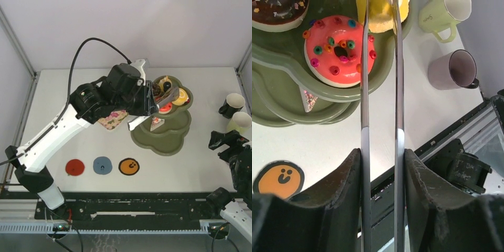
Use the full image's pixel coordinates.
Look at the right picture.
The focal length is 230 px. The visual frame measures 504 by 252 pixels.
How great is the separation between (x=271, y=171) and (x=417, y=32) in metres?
0.47

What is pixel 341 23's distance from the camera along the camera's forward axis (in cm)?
21.1

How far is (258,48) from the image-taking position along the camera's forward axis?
20.0 cm

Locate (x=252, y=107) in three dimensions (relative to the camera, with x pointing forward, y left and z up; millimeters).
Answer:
(415, 227, 33)

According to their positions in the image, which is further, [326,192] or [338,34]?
[338,34]

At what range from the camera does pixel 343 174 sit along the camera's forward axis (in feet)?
0.33

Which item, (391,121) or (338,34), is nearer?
(338,34)

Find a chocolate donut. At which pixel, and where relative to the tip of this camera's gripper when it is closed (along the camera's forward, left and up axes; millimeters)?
(267, 9), offset (42, 96, 116)

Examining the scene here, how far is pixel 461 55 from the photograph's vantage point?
531mm

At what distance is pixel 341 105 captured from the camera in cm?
34.5

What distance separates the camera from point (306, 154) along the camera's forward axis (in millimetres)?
463

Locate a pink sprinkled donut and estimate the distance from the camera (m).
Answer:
(339,51), 0.213 m

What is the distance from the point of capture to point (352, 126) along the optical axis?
502mm

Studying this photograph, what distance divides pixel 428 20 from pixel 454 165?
339 mm

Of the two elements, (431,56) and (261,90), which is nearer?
(261,90)

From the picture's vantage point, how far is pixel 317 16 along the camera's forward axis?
219 millimetres

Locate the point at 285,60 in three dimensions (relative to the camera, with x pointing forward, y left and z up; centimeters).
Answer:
(20.9, 8.5, 6.0)

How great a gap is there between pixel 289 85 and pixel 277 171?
7.94 inches

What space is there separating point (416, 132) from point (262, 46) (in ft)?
1.41
